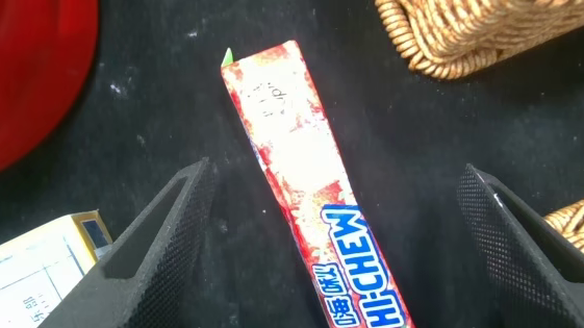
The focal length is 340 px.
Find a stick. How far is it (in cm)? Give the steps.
Pixel: (318, 203)
Opposite edges: (289, 223), (354, 195)
Size in the image = sqrt((354 - 289)**2 + (223 - 195)**2) = 71 px
Real size ~ 2.4 cm
Distance from the camera = focal length * real size / size in the image = 340 * 2.4 / 71 = 11.5 cm
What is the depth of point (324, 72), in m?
0.133
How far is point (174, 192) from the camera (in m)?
0.104
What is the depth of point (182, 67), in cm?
12.6
